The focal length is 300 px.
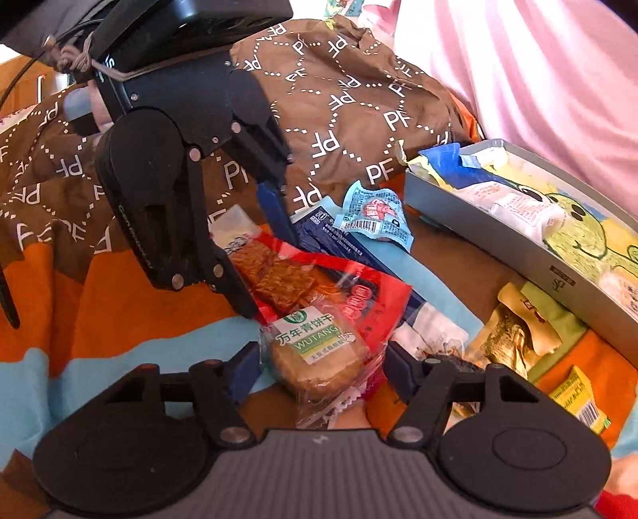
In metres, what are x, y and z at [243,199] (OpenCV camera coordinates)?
(-0.070, -0.070, 0.253)

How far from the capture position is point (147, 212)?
111 millimetres

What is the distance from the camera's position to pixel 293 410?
0.393ft

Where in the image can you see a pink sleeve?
[537,68]

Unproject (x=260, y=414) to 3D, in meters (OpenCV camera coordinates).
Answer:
(-0.028, 0.061, 0.121)

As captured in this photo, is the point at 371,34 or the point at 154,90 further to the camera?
the point at 371,34

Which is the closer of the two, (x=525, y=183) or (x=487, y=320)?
(x=487, y=320)

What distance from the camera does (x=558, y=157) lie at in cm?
31.3

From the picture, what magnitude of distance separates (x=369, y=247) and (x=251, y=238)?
0.093 m

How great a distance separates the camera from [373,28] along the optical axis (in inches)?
20.35

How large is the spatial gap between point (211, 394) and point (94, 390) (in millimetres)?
93

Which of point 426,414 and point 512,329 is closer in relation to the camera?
point 426,414

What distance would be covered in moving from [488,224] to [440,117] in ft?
0.589

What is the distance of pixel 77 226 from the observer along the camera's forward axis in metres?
0.181

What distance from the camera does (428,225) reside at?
25.5cm

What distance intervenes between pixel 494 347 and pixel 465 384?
4.55 inches

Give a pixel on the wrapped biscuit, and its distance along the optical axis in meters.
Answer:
(319, 356), 0.122 meters

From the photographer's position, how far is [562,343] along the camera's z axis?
0.524ft

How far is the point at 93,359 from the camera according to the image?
11.9 cm

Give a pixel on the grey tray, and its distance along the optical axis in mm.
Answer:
[514, 256], 194 mm
